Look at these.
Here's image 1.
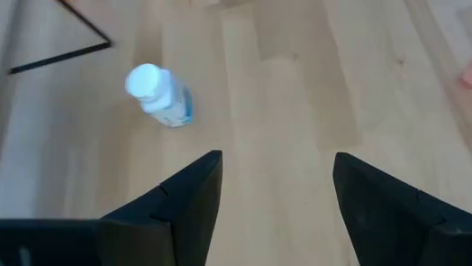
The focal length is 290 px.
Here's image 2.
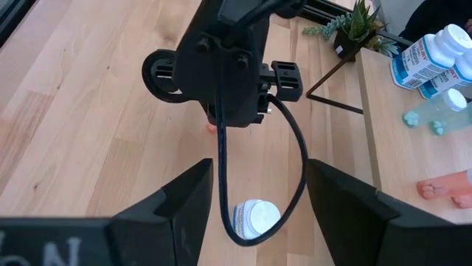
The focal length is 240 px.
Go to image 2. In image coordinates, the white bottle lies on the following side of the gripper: right.
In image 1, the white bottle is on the left.
